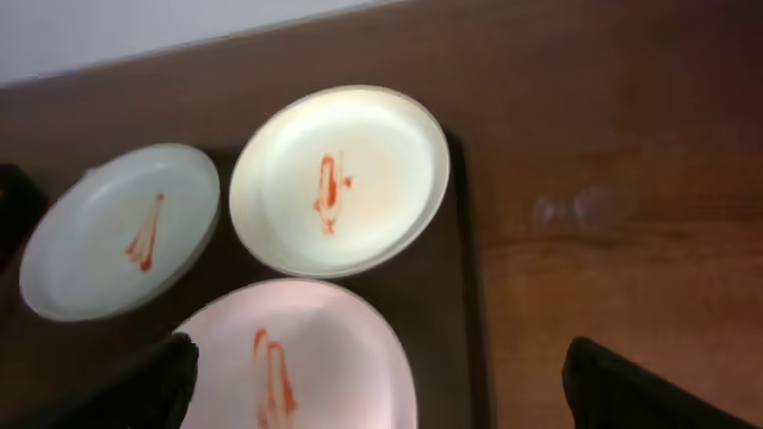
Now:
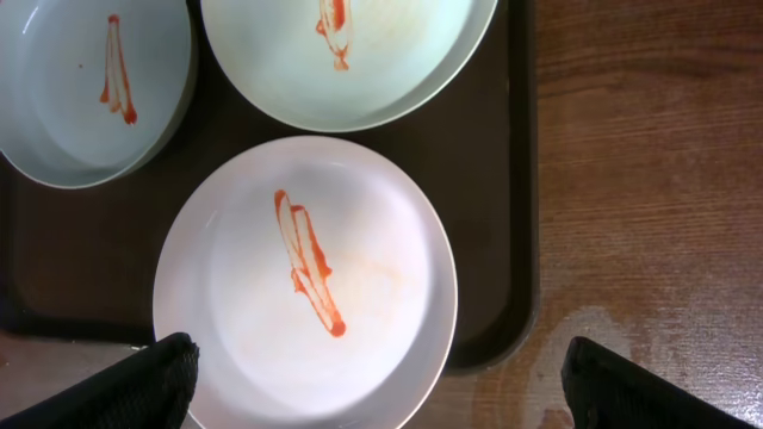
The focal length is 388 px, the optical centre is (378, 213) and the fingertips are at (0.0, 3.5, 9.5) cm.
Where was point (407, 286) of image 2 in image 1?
[370, 419]
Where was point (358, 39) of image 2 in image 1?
[344, 214]
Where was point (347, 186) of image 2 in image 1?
[324, 324]
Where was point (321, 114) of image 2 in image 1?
[308, 264]
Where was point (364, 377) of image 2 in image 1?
out of view
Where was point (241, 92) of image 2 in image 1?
[245, 245]
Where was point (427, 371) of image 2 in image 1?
out of view
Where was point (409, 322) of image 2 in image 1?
out of view
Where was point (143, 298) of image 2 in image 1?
out of view
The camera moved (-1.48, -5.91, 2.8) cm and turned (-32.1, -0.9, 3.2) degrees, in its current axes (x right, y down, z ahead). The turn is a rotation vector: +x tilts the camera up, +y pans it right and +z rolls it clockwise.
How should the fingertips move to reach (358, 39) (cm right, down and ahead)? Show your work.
Same point in image 1: (344, 214)
Lens distortion: small
With the camera's turn undone = (344, 214) rotated by (32.1, 0.9, -3.2) degrees = (338, -26)
Disparity in y = -26 − 39 = -65 px
Pixels from centre = -26 − 213 = -239 px
Depth = (focal length × move down − pixels from centre × move ahead) ÷ disparity = (388 × (-5.91) − (-239) × 2.8) ÷ (-65) = (-2293.08 − (-669.2)) ÷ (-65) = -1623.88 ÷ (-65) = 25.0 cm
Right of the camera = (x − centre x) × depth ÷ focal length = (358 − 378) × 25.0 ÷ 388 = -1.3 cm
Down from the camera = (y − centre y) × depth ÷ focal length = (39 − 213) × 25.0 ÷ 388 = -11.2 cm
Offset = (right, down, depth) − fingertips = (-1.3, -11.2, 25.0) − (0.0, 3.5, 9.5) = (-1.3, -14.7, 15.5) cm
Would the fingertips close on that exact spot? no
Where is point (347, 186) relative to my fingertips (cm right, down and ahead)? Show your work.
Same point in image 1: (324, 324)
Lens distortion: small
With the camera's turn undone = (324, 324) rotated by (32.1, 0.9, -3.2) degrees = (330, 104)
Disparity in y = 104 − 186 = -82 px
Pixels from centre = 104 − 213 = -109 px
Depth = (focal length × move down − pixels from centre × move ahead) ÷ disparity = (388 × (-5.91) − (-109) × 2.8) ÷ (-82) = (-2293.08 − (-305.2)) ÷ (-82) = -1987.88 ÷ (-82) = 24.2 cm
Right of the camera = (x − centre x) × depth ÷ focal length = (347 − 378) × 24.2 ÷ 388 = -1.9 cm
Down from the camera = (y − centre y) × depth ÷ focal length = (186 − 213) × 24.2 ÷ 388 = -1.7 cm
Offset = (right, down, depth) − fingertips = (-1.9, -1.7, 24.2) − (0.0, 3.5, 9.5) = (-1.9, -5.2, 14.7) cm
Would the fingertips close on that exact spot? no
